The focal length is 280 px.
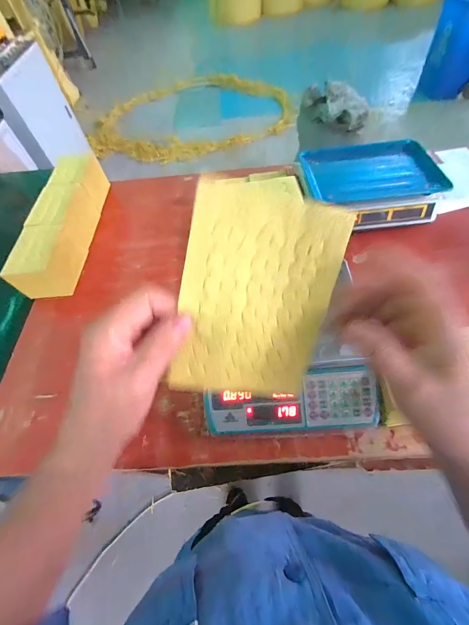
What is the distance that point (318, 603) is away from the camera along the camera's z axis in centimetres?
18.9

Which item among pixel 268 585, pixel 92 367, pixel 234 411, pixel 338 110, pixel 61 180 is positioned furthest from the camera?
pixel 338 110

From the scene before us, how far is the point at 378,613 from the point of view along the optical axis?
191 millimetres

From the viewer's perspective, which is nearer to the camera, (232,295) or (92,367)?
(92,367)

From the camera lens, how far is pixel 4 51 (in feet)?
5.712

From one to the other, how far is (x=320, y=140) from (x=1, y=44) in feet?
6.884

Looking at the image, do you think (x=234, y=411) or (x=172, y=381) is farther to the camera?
(x=234, y=411)

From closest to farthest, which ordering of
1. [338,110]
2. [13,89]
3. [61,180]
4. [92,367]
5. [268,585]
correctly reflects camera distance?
1. [92,367]
2. [268,585]
3. [61,180]
4. [338,110]
5. [13,89]

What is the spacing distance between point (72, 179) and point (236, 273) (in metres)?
0.831

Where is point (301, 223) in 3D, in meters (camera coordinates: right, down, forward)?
(0.048, -0.064, 0.198)

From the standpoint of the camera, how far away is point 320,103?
1.542 metres

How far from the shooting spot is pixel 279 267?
208 mm

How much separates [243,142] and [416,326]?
8.716ft

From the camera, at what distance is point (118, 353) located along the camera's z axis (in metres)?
0.186

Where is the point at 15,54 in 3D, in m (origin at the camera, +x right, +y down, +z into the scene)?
(-1.451, -1.715, 1.827)

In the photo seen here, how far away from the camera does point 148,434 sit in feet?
1.696

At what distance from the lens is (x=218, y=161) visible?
2394 millimetres

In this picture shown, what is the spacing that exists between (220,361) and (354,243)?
23.86 inches

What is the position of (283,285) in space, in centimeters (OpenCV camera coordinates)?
(3.8, -2.1, 21.5)

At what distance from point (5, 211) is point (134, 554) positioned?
1615 millimetres

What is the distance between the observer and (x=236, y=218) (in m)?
0.186

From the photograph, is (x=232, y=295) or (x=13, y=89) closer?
(x=232, y=295)

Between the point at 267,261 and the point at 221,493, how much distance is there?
4.115 ft
